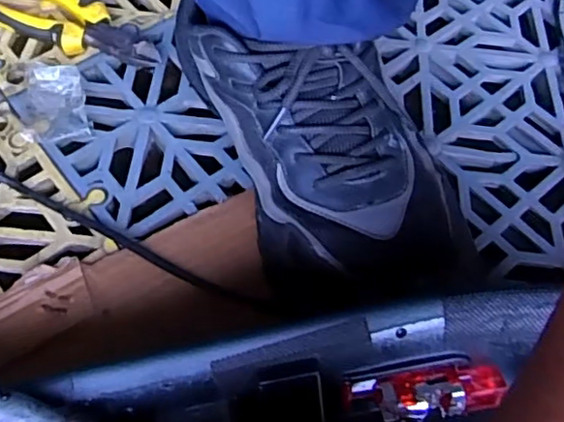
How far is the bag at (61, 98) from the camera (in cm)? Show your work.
Endpoints: (57, 65), (57, 144)
Physical size ≈ 5.0 cm
Size in pixels = 144 - 65 = 79 px
Focal length ≈ 600 px
Distance = focal length · physical size / size in pixels = 600 · 5.0 / 79 = 38.0 cm
